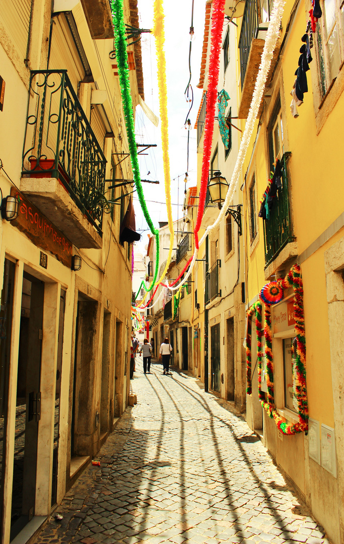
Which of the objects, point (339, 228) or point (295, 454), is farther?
point (295, 454)

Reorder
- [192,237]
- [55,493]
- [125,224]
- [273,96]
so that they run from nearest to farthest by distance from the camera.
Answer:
[55,493] → [273,96] → [125,224] → [192,237]

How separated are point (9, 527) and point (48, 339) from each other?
1780 millimetres

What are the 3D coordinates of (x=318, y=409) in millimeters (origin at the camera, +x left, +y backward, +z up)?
(-1464, -4133, -1376)

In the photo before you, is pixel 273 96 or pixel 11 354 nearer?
pixel 11 354

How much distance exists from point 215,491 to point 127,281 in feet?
27.5

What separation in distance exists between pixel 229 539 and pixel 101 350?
4.30 m

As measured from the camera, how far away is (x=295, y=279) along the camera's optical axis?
477 centimetres

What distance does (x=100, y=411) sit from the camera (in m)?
7.86

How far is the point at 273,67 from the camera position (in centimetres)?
614

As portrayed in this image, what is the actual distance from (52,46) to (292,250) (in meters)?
3.66

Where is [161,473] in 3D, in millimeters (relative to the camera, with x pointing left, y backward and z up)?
(139, -5699, -2771)

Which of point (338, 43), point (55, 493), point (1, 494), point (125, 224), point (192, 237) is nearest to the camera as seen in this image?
point (1, 494)

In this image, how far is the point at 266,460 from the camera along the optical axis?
20.8 ft

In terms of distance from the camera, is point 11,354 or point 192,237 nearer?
point 11,354

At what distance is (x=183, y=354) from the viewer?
27.0 m

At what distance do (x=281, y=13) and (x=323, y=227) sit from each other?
190cm

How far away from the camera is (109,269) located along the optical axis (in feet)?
27.2

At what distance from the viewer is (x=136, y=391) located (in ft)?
46.9

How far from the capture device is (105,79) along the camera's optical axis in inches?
297

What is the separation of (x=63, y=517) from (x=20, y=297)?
2.35 meters

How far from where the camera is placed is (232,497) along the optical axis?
4.75 m

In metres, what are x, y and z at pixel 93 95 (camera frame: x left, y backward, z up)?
(1.25, -6.62, 2.82)
